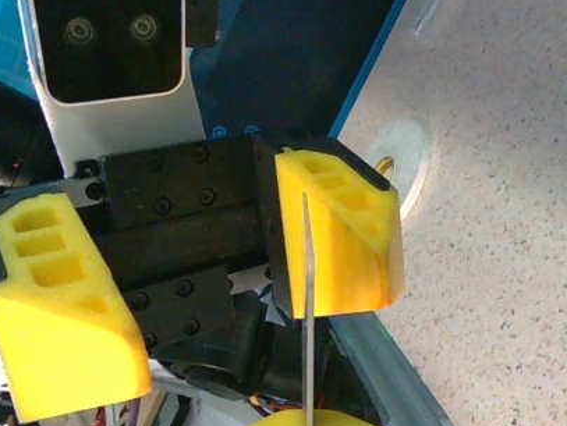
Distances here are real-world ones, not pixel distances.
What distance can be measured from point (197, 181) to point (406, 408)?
0.879 feet

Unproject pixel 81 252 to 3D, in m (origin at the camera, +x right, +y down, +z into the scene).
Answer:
(-0.047, 0.009, 0.127)

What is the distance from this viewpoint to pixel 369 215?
150 mm

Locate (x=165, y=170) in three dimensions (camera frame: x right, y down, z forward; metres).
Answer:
(-0.039, -0.014, 0.182)

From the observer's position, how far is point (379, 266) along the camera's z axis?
0.444ft

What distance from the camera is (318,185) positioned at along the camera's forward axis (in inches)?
6.37

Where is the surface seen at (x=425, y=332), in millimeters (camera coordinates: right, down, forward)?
(103, 86, 387)

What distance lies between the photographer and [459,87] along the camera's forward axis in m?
0.47

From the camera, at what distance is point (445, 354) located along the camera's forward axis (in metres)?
0.36

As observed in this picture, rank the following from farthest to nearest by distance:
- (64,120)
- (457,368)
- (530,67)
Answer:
(530,67)
(457,368)
(64,120)

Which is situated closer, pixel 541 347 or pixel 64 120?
pixel 64 120

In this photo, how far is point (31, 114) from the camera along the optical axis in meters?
0.23

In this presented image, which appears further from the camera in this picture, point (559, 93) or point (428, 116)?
point (428, 116)

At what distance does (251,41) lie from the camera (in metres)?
0.69

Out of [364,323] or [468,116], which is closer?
[468,116]

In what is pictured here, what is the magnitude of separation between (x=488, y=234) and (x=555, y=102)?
0.10m

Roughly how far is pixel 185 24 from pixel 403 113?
1.337 feet

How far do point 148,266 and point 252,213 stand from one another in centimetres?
4.1

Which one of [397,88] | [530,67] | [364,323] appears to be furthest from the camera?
[397,88]

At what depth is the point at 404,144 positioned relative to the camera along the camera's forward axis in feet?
1.64

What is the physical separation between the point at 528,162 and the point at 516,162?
0.01m

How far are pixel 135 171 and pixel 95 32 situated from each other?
0.04 metres

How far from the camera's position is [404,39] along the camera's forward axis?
610 millimetres
